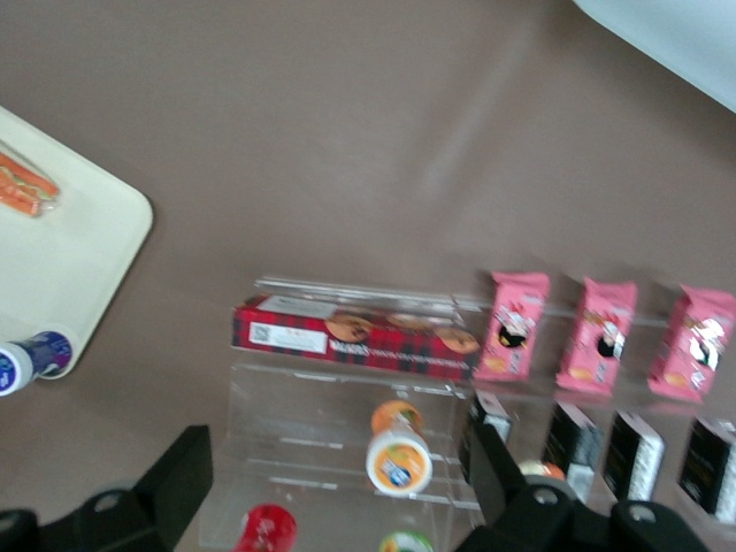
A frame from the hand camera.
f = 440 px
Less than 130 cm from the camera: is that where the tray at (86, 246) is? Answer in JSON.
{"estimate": true}
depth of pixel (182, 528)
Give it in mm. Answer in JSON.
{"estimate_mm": 119}
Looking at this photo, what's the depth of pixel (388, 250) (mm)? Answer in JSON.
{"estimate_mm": 530}
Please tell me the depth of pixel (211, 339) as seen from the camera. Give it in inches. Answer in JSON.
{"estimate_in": 21.6}
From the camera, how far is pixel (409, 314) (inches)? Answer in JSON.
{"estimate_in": 20.4}
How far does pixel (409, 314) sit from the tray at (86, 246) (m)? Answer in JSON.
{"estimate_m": 0.402}
